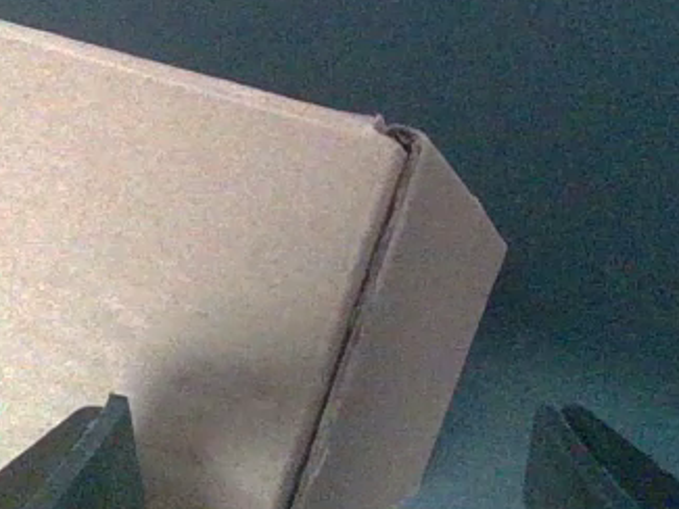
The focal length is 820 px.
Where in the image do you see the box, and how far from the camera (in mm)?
[72,265], 104 mm

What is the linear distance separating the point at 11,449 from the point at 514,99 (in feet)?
0.458

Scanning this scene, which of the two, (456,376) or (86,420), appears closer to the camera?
(86,420)

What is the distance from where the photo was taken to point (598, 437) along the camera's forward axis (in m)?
0.087

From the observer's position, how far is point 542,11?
0.197m

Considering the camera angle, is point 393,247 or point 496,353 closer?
point 393,247

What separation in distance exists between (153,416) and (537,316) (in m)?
0.113

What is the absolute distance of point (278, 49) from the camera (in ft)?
0.705

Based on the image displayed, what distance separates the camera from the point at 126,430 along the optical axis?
0.091 metres

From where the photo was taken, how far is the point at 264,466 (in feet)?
0.308

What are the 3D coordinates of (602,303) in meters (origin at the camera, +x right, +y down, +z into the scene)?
(0.059, 0.011, 0.186)

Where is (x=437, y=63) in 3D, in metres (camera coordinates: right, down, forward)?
(0.025, -0.048, 0.203)

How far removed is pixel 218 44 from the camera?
0.722ft

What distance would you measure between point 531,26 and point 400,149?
0.119 metres

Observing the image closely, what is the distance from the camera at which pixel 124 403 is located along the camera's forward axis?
0.092m

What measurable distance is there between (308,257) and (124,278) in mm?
24

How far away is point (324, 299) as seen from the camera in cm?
9.4

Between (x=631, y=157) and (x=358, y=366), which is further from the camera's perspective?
(x=631, y=157)
